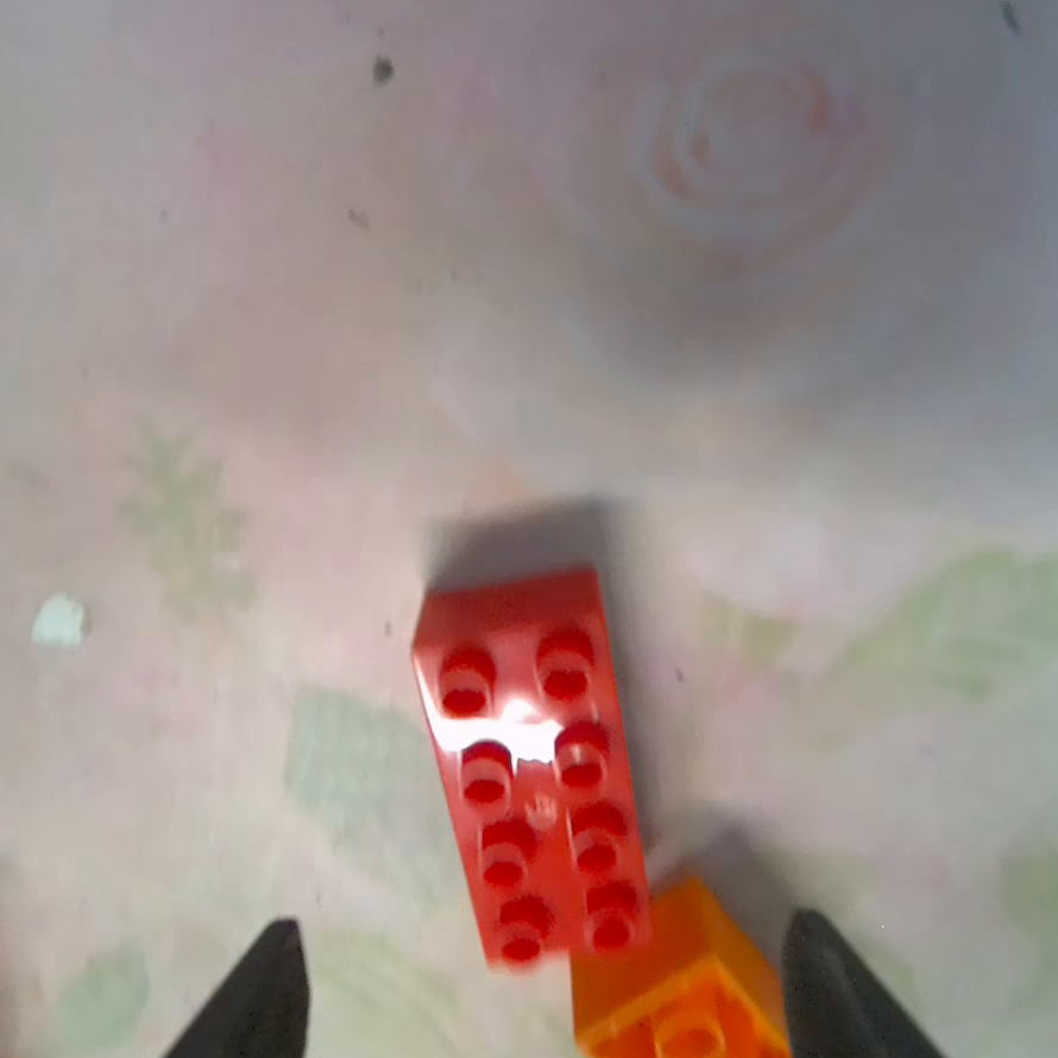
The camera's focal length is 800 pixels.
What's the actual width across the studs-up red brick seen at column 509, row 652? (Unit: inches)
approximately 1.2 inches
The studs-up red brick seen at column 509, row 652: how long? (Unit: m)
approximately 0.061 meters
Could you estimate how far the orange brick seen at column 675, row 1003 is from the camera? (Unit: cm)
approximately 15.1 centimeters
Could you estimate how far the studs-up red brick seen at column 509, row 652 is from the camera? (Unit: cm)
approximately 12.6 centimeters
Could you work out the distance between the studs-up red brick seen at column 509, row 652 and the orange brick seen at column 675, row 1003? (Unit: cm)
approximately 7.7 centimeters
